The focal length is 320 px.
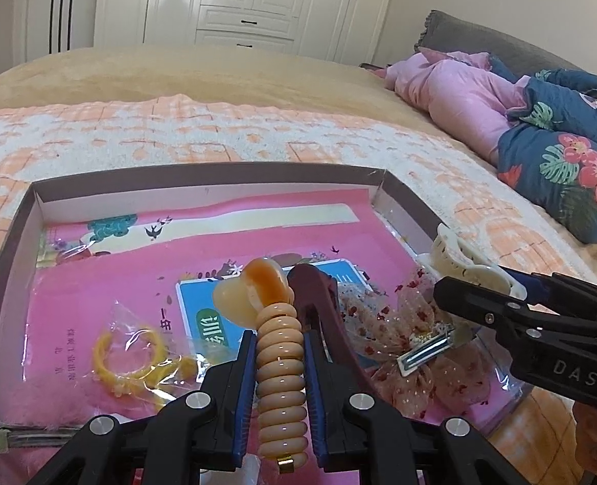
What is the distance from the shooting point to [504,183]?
60.3 centimetres

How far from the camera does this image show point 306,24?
2.158 m

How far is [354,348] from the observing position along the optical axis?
0.149 metres

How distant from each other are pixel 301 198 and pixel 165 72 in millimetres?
573

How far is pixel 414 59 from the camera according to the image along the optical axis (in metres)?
1.019

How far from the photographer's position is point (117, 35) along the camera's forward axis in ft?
5.496

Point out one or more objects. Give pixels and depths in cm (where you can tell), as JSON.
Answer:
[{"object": "thin hair pin", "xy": [23, 436]}, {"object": "sheer floral bow clip", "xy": [407, 339], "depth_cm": 14.8}, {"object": "peach spiral hair tie", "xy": [279, 375]}, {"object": "maroon hair clip", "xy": [320, 298], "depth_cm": 15.7}, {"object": "bagged yellow tie", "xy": [125, 354]}]

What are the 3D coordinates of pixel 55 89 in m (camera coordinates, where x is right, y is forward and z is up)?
(-0.477, 0.436, 0.324)

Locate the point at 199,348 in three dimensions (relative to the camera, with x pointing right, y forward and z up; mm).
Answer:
(-48, 141, -51)

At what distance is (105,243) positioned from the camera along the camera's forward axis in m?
0.180

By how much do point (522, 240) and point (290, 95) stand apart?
50.6cm

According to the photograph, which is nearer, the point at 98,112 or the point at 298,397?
the point at 298,397

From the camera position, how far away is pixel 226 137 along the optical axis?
13.36 inches

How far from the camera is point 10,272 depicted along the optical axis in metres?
0.114

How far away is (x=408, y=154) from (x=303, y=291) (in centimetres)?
39.0

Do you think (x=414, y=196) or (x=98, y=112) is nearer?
(x=414, y=196)

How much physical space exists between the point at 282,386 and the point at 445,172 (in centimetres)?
45.7

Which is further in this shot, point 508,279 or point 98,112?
point 98,112
